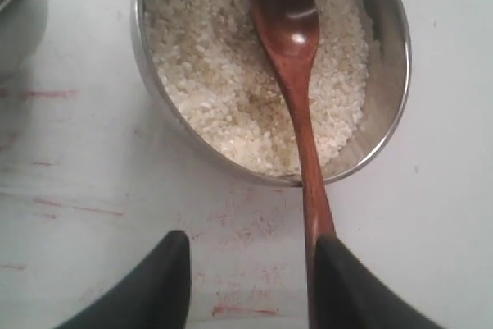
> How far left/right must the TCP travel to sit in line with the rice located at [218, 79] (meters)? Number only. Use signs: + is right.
-0.017
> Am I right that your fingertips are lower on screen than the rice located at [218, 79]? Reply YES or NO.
YES
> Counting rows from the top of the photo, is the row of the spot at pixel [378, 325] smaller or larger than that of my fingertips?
larger
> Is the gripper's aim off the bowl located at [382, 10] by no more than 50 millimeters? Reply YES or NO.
NO
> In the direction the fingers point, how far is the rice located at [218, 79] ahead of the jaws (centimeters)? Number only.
9.3
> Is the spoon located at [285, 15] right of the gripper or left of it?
right
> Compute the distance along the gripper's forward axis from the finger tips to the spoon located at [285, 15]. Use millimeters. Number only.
114
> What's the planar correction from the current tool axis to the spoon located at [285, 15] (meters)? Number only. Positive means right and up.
(0.015, 0.072)
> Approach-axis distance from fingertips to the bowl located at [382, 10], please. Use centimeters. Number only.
13.6
